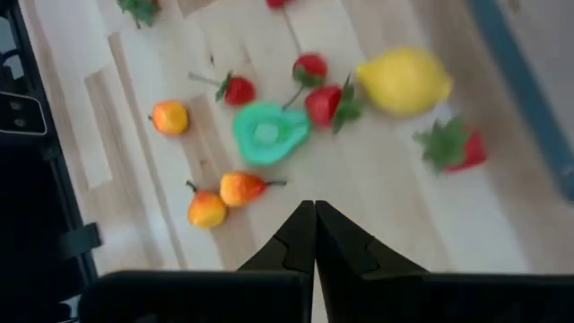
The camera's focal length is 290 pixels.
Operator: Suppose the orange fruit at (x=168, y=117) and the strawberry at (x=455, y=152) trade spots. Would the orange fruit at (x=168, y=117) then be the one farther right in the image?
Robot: Yes.
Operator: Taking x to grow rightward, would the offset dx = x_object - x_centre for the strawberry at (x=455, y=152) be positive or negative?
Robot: Positive.
